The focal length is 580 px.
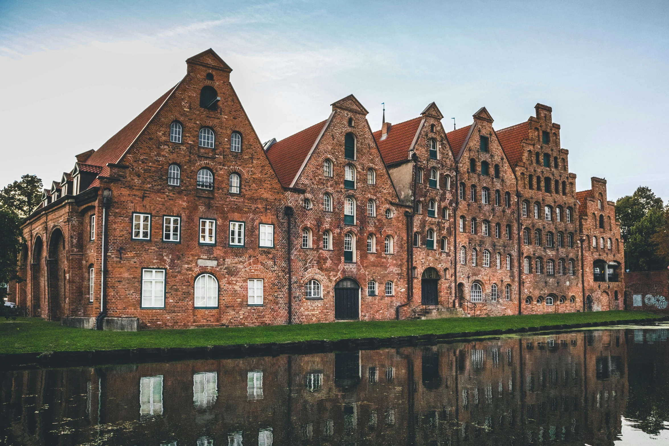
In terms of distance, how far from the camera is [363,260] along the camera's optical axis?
3750cm

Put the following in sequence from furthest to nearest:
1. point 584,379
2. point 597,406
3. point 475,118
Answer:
point 475,118
point 584,379
point 597,406

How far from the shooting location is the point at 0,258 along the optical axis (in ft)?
81.3

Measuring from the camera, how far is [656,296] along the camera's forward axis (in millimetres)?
58625

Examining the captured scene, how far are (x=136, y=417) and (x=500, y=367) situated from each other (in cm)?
1076

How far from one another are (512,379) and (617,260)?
51742mm

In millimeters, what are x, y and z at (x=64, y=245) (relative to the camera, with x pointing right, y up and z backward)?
(-15556, -1294, -33250)

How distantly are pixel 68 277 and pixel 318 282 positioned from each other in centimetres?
1377

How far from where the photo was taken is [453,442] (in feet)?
28.3

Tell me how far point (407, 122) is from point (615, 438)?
125 feet

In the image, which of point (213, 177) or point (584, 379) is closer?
point (584, 379)

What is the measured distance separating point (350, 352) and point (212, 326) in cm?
1027

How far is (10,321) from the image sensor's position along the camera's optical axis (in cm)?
3359

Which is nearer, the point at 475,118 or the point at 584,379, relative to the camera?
the point at 584,379

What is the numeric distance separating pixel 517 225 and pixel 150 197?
3234 cm

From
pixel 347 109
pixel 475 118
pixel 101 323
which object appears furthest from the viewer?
pixel 475 118

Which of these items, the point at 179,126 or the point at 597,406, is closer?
the point at 597,406

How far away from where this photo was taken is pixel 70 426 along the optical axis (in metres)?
9.40

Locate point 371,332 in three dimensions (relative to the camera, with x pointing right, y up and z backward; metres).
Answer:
(1.79, -5.29, -28.02)

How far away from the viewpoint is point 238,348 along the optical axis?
2166 cm

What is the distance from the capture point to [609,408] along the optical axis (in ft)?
36.8

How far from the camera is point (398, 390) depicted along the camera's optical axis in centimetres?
1291

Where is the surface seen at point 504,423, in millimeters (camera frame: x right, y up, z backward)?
(2894, -3409, -9812)
